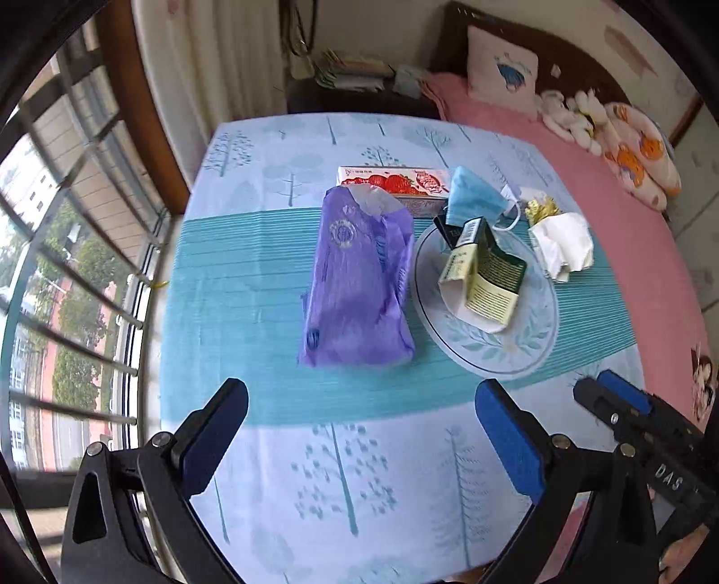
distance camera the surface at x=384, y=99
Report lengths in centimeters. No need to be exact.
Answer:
I'd say 80 cm.
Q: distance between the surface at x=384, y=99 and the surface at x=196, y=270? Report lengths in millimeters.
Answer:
About 927 mm, straight-line.
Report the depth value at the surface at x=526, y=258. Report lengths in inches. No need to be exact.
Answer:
About 12 in from the camera.
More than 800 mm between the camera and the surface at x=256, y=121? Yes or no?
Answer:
no
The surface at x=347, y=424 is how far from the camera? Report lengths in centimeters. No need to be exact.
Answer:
Roughly 21 cm from the viewpoint.
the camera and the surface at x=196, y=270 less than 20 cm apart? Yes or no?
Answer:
no
